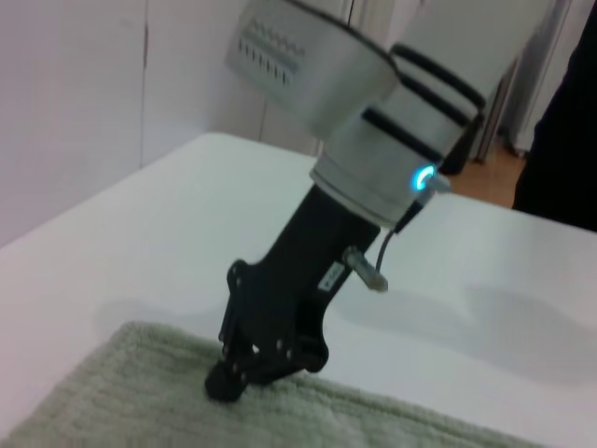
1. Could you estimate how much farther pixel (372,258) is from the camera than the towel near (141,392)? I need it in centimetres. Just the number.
20.7
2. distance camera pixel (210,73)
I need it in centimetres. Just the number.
71.5
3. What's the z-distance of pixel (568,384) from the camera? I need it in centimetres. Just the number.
42.1
